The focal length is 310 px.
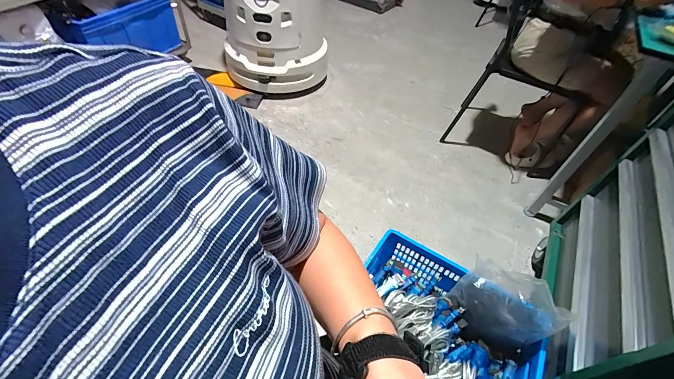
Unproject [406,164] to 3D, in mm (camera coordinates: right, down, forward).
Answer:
(339, -122, 1535)

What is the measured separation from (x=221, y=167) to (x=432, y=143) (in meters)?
1.576

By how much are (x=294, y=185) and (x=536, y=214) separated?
1.371 m

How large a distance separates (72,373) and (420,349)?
215 mm

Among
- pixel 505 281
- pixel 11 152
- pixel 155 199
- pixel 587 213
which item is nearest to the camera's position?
pixel 11 152

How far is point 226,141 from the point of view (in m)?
0.201

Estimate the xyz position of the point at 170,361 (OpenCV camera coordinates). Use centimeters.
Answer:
(-8.0, 8.2, 15.0)

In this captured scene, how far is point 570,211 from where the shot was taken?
1.081 m

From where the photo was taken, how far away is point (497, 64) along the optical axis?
1276 millimetres

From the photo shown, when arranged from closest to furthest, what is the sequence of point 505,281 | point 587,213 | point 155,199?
point 155,199, point 505,281, point 587,213

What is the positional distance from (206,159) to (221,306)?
0.285 feet

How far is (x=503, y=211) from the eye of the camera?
138.6 centimetres

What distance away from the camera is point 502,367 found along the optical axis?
2.682 ft

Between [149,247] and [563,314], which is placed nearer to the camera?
[149,247]

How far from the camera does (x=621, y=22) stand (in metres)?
1.157

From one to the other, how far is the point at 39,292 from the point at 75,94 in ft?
0.313

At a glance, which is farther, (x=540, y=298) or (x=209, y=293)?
(x=540, y=298)

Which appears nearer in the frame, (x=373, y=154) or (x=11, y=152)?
(x=11, y=152)

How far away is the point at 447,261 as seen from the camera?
897mm

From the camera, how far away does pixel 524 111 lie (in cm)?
157.4

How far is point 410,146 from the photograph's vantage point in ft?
5.376

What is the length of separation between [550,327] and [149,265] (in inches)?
33.46

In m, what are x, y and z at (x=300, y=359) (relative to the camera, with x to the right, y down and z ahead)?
(-0.022, 0.103, 0.191)
